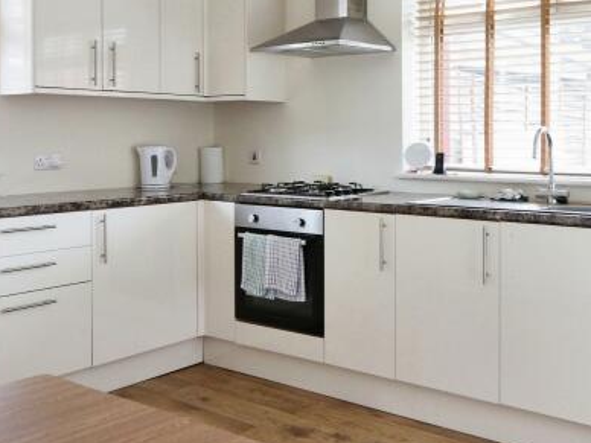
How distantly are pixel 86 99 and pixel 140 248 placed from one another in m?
1.02

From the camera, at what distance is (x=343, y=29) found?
393 cm

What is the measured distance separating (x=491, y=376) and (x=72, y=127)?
105 inches

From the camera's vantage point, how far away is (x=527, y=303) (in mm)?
3000

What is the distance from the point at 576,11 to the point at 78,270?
268 centimetres

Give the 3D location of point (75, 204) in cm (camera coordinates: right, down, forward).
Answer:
(-100, -9, 374)

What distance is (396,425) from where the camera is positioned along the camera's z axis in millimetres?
3465

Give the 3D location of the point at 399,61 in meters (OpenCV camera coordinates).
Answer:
(0.58, -0.89, 4.11)

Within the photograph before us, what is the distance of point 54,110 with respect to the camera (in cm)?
432

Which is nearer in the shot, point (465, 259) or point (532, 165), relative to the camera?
point (465, 259)

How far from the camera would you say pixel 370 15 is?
4.22 metres

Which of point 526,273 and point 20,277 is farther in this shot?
point 20,277

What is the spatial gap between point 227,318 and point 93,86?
4.60 ft

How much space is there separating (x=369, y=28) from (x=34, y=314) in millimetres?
2157

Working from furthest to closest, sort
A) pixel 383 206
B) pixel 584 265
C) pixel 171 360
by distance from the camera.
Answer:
pixel 171 360, pixel 383 206, pixel 584 265

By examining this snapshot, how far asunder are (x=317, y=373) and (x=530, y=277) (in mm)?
1359

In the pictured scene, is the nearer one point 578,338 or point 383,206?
point 578,338

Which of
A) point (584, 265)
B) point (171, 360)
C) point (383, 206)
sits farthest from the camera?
point (171, 360)

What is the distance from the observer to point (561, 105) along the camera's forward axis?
3.58 m

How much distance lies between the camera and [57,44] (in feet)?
12.9

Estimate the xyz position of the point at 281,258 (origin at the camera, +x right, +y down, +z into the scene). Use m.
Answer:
(-0.05, 0.17, 3.85)

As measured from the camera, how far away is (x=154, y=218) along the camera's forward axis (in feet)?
13.4

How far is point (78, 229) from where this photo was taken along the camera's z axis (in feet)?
12.4
